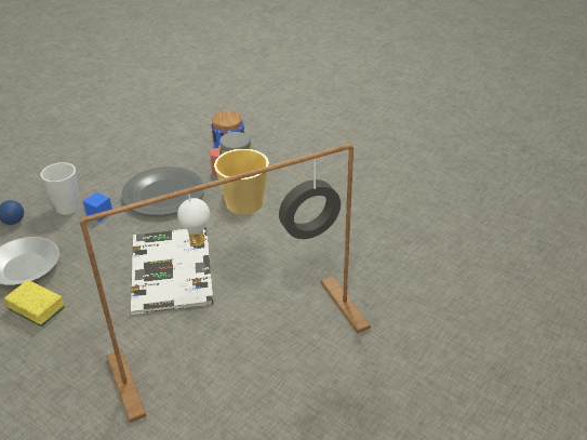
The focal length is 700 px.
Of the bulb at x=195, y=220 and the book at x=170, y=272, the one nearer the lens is the bulb.
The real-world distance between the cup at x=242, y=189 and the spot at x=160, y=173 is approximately 0.69 m.
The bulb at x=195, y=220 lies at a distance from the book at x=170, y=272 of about 0.43 m.
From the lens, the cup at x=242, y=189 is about 1.16 m away.
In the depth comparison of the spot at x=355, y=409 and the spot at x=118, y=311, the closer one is the spot at x=355, y=409.
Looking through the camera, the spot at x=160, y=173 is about 1.80 m away.
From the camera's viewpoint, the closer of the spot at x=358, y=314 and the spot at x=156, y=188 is the spot at x=358, y=314.
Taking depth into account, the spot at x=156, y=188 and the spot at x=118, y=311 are 0.41 m apart.
